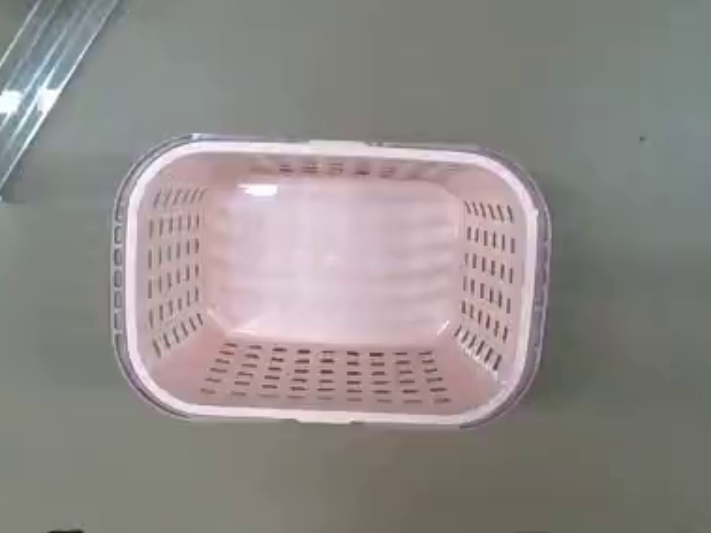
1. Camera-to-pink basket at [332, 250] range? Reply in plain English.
About 26.4 inches from the camera.
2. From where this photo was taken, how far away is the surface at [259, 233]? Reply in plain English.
About 26.3 inches from the camera.
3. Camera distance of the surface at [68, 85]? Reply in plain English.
Somewhere near 25.7 inches.
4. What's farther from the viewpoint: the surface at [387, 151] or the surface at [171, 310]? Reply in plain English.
I'd go with the surface at [171, 310].
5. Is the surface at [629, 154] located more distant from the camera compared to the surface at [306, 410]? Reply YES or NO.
YES
